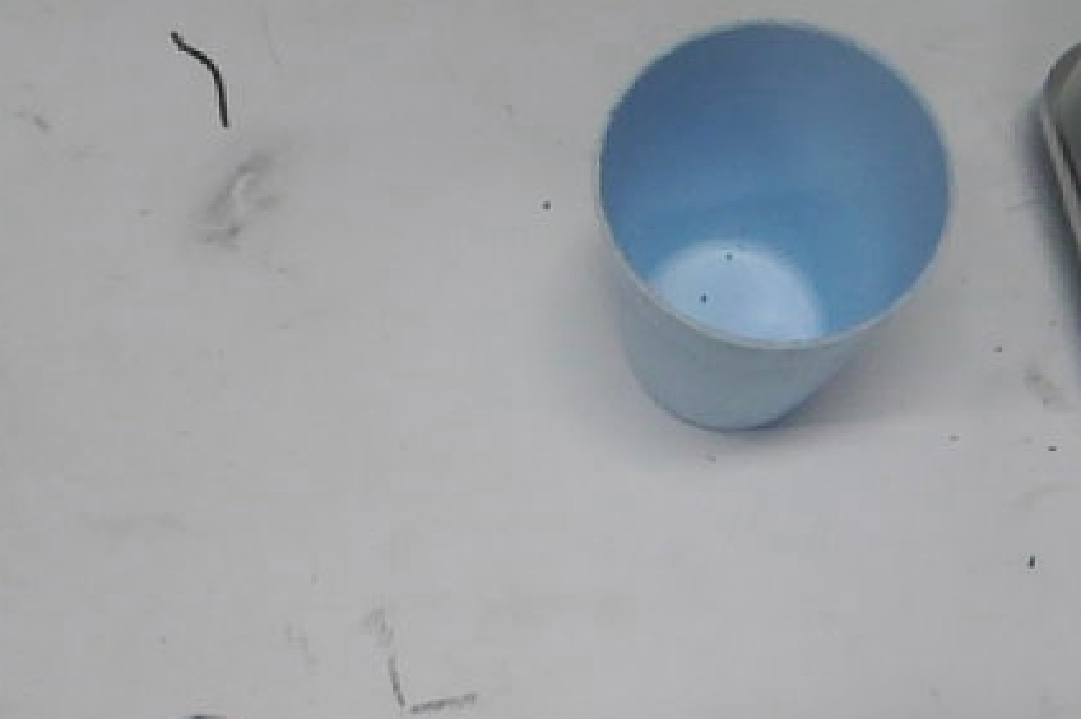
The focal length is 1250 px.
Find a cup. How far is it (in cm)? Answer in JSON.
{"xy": [773, 159], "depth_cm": 30.9}
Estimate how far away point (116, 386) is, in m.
0.335
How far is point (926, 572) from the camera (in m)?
0.328
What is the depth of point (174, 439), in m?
0.332
